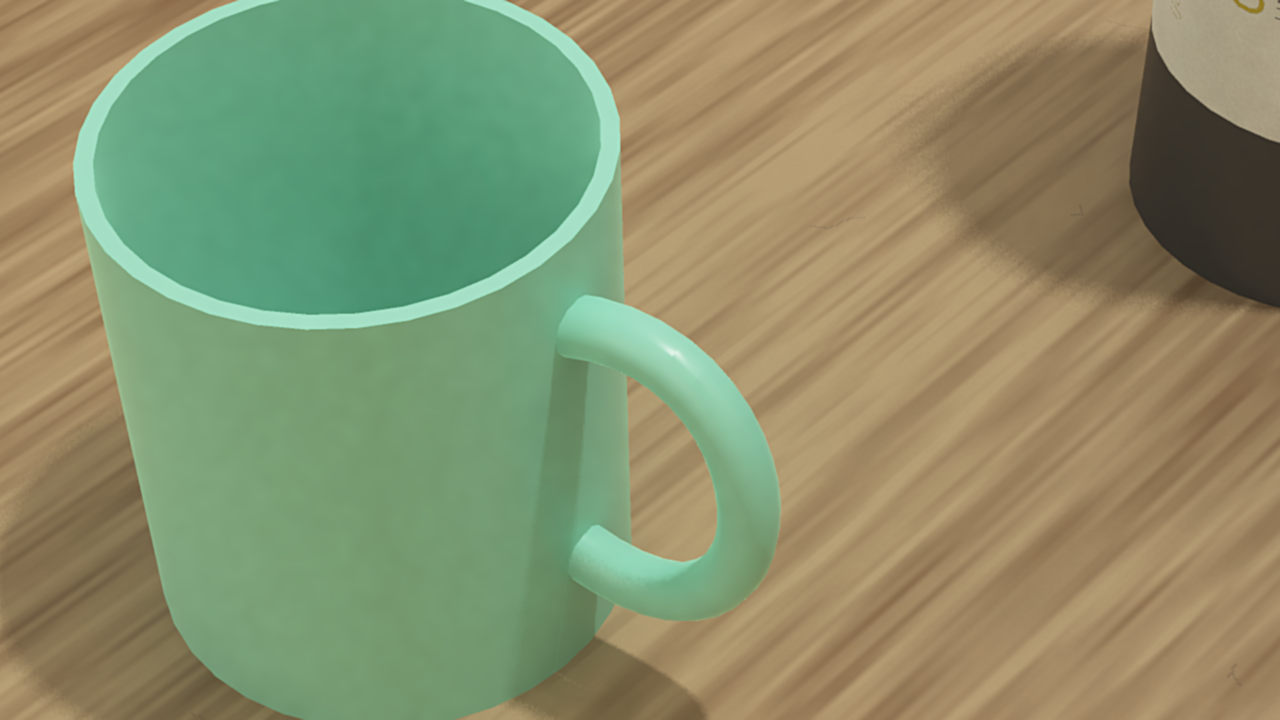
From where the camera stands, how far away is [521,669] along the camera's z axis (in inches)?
17.47

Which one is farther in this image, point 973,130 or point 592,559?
point 973,130

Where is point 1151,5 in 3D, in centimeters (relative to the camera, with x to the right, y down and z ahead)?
(11.4, -7.9, 58.4)

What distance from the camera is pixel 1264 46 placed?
47.6cm

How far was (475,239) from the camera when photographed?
47.1cm

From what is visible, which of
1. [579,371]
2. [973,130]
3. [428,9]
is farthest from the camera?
[973,130]

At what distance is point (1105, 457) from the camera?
0.485m

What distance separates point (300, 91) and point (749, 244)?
0.116 m

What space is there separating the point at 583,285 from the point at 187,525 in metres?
0.079

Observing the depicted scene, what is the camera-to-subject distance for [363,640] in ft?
1.400

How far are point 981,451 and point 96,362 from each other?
6.75 inches

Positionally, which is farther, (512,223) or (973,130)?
(973,130)

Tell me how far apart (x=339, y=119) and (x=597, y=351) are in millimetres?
85

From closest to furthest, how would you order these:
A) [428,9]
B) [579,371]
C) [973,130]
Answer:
[579,371], [428,9], [973,130]

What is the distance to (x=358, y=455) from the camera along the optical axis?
396 millimetres

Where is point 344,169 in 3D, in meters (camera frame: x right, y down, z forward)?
(-0.052, -0.034, 0.462)

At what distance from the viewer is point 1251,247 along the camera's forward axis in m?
0.507

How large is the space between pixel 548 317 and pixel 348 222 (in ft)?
0.286

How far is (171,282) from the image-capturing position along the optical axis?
38.5cm

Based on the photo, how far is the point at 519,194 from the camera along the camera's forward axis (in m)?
0.457

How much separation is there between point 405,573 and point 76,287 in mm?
140

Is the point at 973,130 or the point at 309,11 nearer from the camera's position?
the point at 309,11

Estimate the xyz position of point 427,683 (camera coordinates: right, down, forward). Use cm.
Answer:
(-3.5, 5.4, 43.6)
